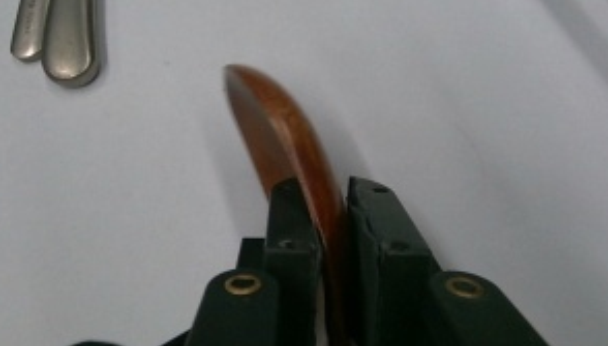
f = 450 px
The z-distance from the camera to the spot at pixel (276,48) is 0.143 metres.
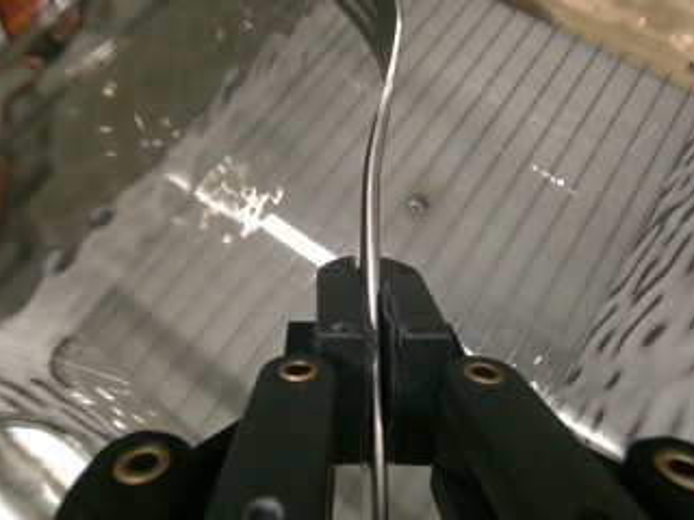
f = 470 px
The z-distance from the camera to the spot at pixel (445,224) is 0.181 metres.
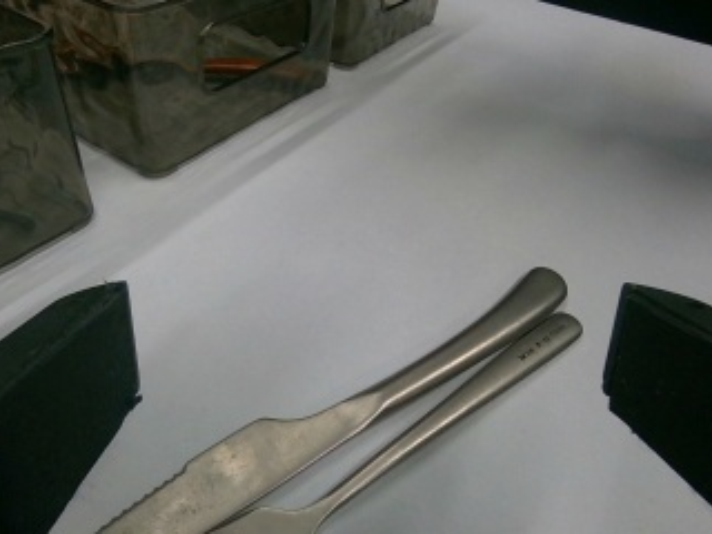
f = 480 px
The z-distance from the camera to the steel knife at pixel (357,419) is 0.155 metres.
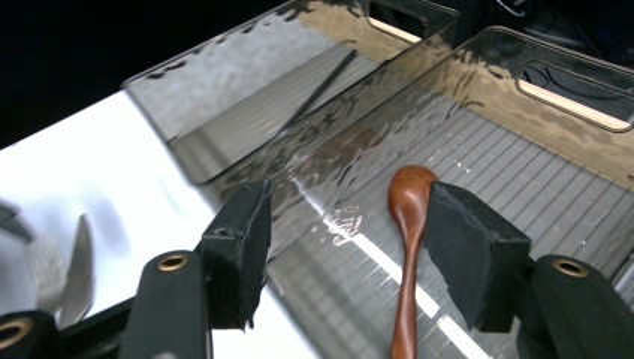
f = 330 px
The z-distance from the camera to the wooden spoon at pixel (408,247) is 0.225 metres.
